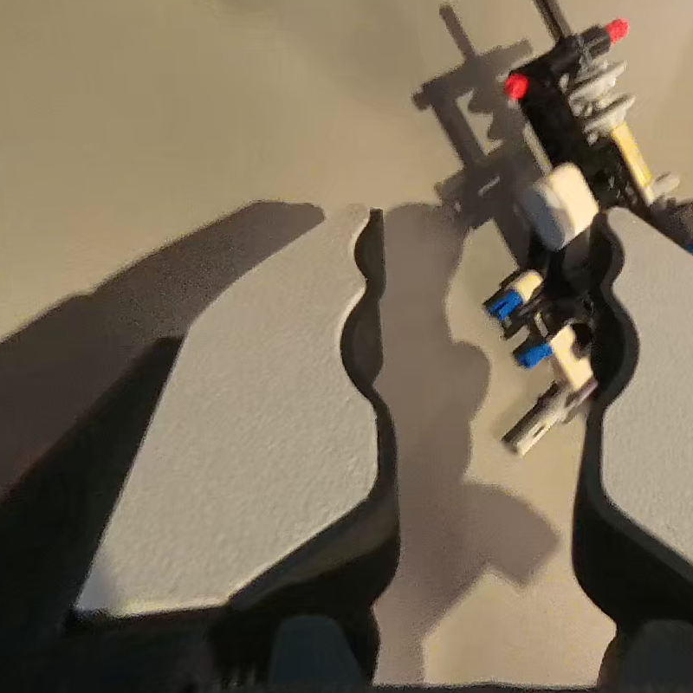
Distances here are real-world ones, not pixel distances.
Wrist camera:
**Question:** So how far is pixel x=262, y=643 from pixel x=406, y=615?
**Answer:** 109 mm

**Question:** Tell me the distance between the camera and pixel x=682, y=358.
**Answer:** 85 mm

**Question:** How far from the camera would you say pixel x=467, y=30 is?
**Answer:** 185 mm

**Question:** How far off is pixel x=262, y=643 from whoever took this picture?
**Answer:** 72 mm

